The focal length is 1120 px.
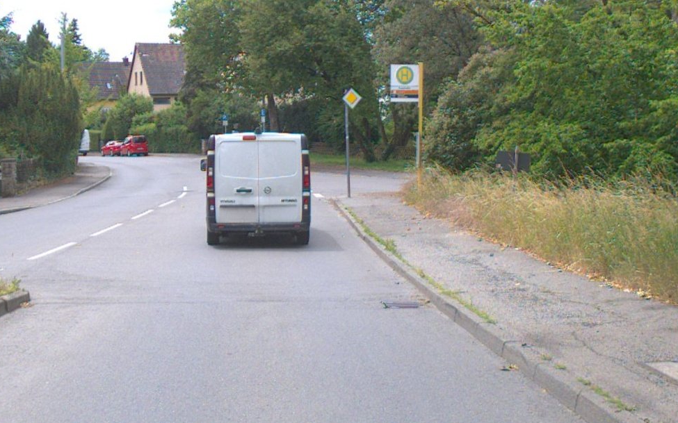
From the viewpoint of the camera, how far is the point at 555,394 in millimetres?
7462

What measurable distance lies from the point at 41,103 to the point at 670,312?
38.7m

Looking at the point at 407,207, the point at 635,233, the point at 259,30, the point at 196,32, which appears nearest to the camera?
the point at 635,233

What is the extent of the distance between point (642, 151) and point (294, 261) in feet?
20.3

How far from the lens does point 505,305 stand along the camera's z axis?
1055 centimetres

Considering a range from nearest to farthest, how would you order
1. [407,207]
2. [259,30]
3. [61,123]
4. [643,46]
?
[643,46] → [407,207] → [61,123] → [259,30]

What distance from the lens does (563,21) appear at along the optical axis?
2047cm

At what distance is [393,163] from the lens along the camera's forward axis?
190 feet

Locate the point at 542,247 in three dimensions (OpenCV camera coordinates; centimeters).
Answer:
(283, 48, 1591)

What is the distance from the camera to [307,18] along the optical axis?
185 ft

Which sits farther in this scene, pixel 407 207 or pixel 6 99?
pixel 6 99

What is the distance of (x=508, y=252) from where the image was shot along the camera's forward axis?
53.0ft

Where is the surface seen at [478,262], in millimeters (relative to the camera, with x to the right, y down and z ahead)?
(1823, 639, 14986)

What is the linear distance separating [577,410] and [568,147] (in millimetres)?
13063

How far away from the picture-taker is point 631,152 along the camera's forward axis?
1983 centimetres

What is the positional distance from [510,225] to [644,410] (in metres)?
11.7

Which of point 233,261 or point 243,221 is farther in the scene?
point 243,221

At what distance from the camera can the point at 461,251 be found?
54.4 feet

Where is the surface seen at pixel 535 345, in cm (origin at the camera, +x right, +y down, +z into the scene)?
(148, 96, 867)

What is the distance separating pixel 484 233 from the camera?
63.8 ft

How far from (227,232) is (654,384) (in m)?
12.8

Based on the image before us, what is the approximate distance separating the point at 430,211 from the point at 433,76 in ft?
29.3

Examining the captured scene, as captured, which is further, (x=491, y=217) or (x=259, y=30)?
(x=259, y=30)
